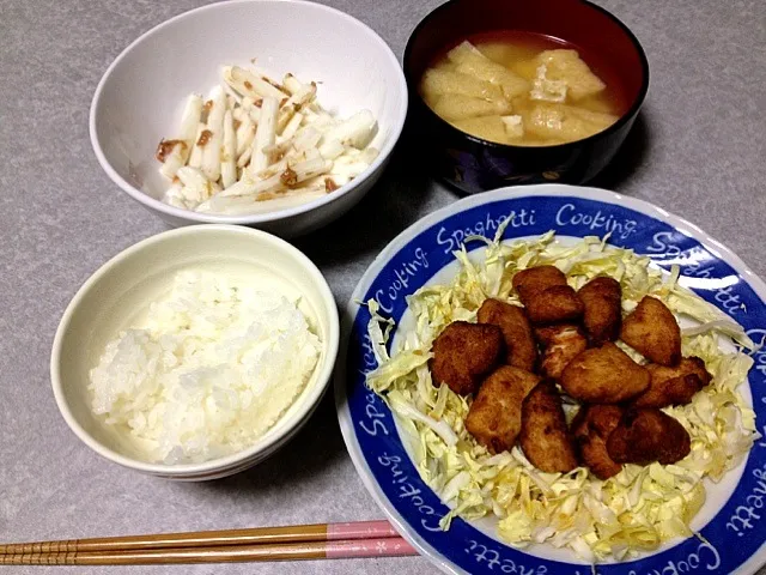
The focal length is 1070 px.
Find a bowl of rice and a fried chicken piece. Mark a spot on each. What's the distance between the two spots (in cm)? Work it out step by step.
Bowl of rice: pixel (196, 352), depth ≈ 45.4 cm
Fried chicken piece: pixel (605, 376), depth ≈ 44.1 cm
Difference across the image ≈ 17.1 cm
Depth difference = 45.4 − 44.1 = 1.3 cm
Distance = √(difference across the image² + depth difference²) = √(17.1² + 1.3²) = 17.1 cm
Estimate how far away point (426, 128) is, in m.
0.504
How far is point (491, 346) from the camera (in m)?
0.449
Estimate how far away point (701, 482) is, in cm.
43.4
